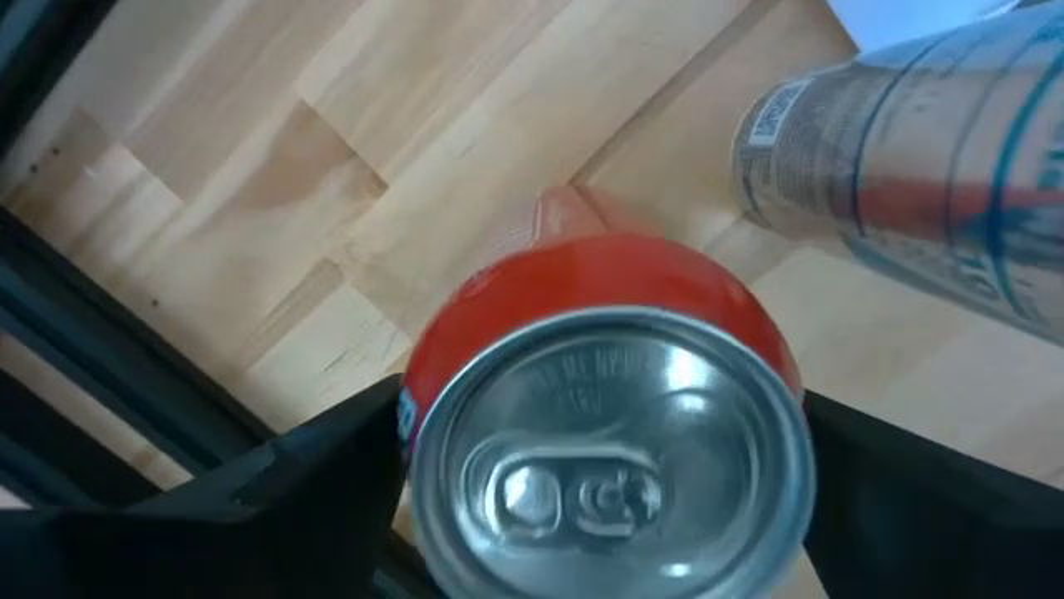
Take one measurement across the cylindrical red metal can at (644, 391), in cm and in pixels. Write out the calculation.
Physical span ≈ 5.5 cm
Edges: (404, 391), (800, 391)
Span in pixels = 800 - 404 = 396 px
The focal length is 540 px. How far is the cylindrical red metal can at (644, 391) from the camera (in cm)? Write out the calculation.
Depth = focal length * physical span / span in pixels = 540 * 5.5 / 396 = 7.5 cm
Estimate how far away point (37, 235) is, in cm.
18.6
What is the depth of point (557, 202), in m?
0.149
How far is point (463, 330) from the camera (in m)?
0.076
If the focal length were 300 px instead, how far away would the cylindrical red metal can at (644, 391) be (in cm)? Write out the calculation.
Depth = focal length * physical span / span in pixels = 300 * 5.5 / 396 = 4.2 cm
